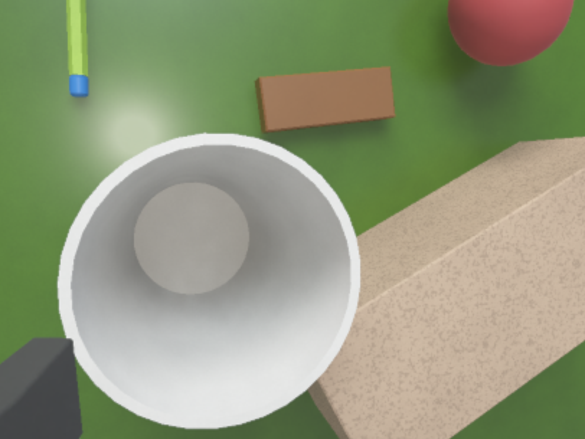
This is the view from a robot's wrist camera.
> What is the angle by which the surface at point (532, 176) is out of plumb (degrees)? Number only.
0
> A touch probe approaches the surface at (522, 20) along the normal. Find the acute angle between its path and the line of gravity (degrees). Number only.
38
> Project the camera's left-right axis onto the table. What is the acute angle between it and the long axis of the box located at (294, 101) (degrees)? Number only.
8
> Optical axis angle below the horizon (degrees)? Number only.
73
